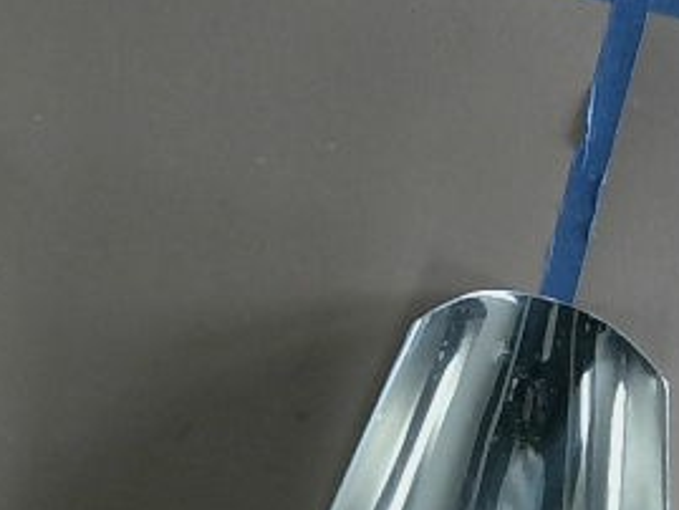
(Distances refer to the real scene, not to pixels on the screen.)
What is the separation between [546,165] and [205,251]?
0.10 meters

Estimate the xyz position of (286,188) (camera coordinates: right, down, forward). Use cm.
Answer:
(-1.5, -1.9, 33.3)

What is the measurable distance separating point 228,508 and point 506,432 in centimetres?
8.4

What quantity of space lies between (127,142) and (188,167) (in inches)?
0.72

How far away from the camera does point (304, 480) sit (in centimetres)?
33.6

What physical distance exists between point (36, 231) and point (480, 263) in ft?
0.41

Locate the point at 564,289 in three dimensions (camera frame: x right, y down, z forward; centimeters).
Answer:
(6.3, 1.0, 32.6)

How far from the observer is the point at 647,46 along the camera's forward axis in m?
0.32

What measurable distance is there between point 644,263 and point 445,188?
60mm

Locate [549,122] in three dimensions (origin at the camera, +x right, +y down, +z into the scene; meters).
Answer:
(0.059, -0.037, 0.324)

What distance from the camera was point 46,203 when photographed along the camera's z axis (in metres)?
0.34

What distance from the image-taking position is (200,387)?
33.8 cm

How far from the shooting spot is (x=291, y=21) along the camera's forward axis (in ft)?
1.09

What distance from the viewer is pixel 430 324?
321mm

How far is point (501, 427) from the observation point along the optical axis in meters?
0.31

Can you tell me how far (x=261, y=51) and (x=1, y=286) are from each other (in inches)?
3.90

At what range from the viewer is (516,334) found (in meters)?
0.32

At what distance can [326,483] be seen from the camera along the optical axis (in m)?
0.34
